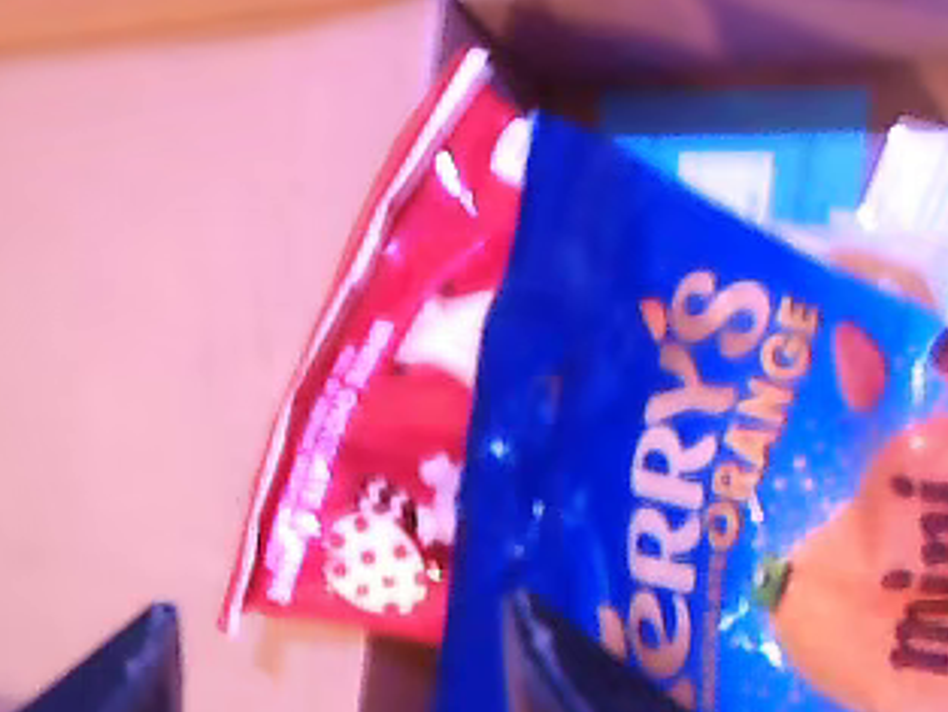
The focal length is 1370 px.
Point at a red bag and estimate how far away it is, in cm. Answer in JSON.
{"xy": [349, 531], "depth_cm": 26.5}
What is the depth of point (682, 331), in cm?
24.9
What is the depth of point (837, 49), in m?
0.303
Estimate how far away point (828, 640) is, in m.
0.246
